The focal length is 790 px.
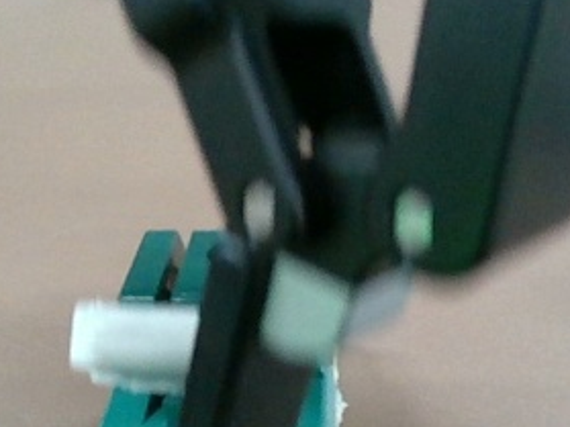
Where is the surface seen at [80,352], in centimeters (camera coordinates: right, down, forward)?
(-3.6, 2.5, 13.7)

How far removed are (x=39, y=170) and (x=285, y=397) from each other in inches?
8.84

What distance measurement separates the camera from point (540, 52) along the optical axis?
8.8 centimetres

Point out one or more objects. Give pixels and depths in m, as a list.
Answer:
- white lever (131, 338): 0.134 m

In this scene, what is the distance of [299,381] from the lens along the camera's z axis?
124 millimetres

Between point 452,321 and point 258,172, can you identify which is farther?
point 452,321

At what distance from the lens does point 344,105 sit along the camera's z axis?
0.127 metres

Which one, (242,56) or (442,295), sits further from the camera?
(442,295)

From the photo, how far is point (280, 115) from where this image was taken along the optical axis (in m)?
0.110

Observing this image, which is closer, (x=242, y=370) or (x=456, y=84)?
(x=456, y=84)

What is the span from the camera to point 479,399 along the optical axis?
0.194m

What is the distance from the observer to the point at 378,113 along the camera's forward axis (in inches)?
4.95

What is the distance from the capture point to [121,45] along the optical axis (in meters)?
0.464

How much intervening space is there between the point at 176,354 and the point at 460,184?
0.061m

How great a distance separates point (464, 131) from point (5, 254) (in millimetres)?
207

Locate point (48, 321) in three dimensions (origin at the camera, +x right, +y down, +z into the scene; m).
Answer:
(-0.069, 0.032, 0.229)

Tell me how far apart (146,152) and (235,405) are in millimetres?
229

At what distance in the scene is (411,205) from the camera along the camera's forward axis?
0.098 m
